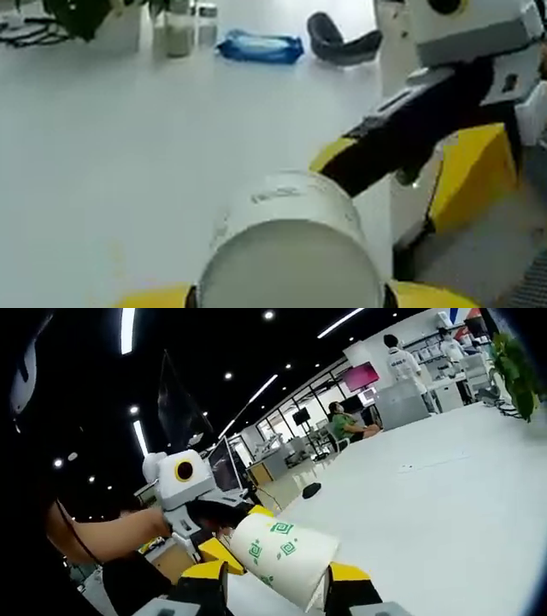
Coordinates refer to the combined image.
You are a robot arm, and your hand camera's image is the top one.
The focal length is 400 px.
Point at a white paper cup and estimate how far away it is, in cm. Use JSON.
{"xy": [291, 297], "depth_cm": 9.9}
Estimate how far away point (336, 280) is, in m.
0.099
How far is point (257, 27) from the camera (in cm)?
106.0
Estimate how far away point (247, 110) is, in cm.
63.4
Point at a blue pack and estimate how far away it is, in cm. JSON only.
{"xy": [257, 47], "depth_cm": 83.2}
